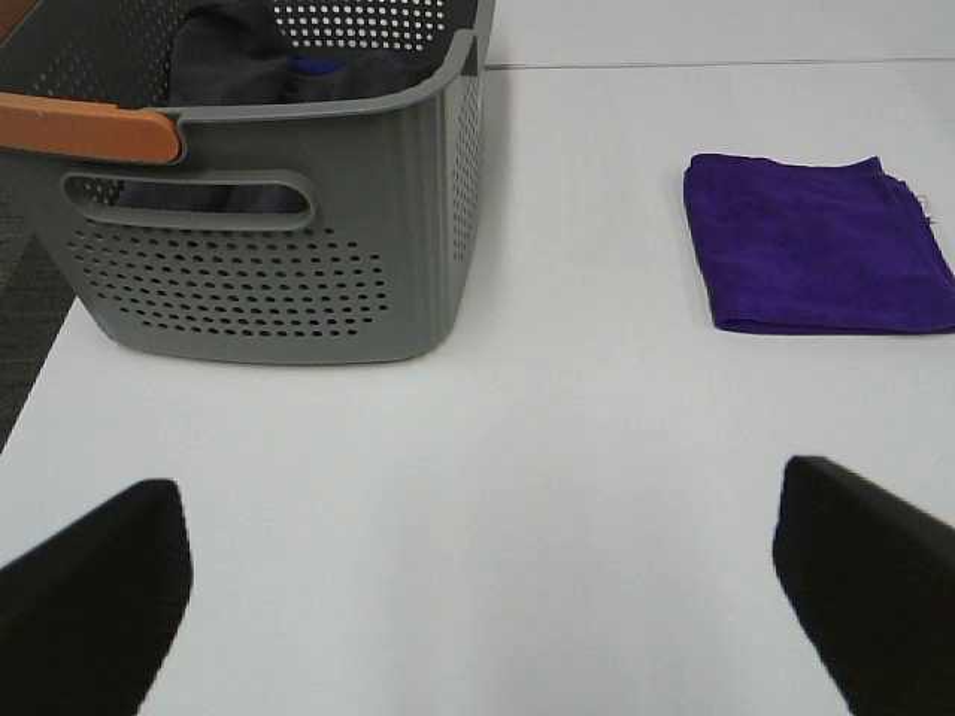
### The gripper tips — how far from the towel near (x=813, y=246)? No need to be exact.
0.42 m

